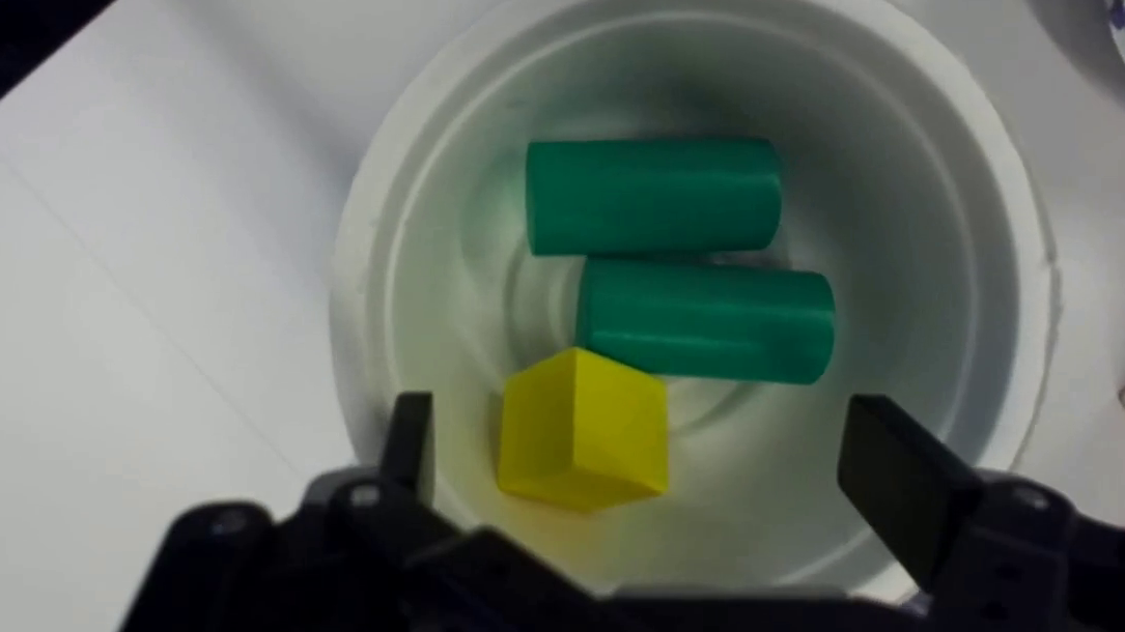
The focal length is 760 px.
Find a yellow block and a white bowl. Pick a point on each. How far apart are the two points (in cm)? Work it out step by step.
Yellow block: pixel (582, 464), depth ≈ 17.2 cm
White bowl: pixel (655, 47), depth ≈ 17.3 cm
Difference across the image ≈ 9.7 cm
Depth difference = 17.3 - 17.2 = 0.1 cm
Straight-line distance = √(difference across the image² + depth difference²) = √(9.7² + 0.1²) = 9.7 cm
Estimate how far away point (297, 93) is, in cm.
21.3
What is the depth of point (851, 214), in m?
0.200
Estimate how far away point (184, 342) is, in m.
0.220
